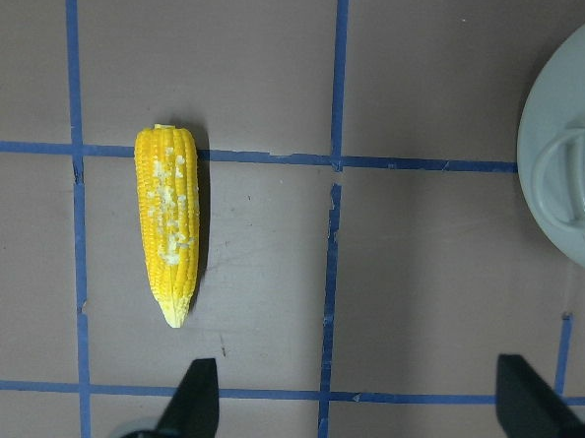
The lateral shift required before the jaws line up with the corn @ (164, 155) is 14.0 cm left.
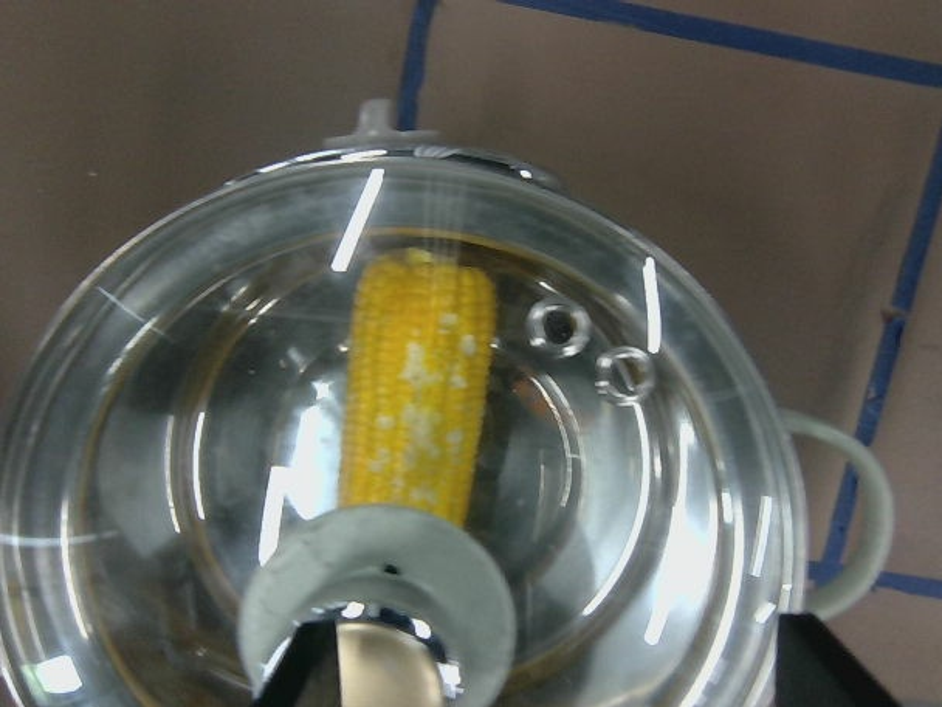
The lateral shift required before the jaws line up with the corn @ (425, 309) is 3.7 cm left.
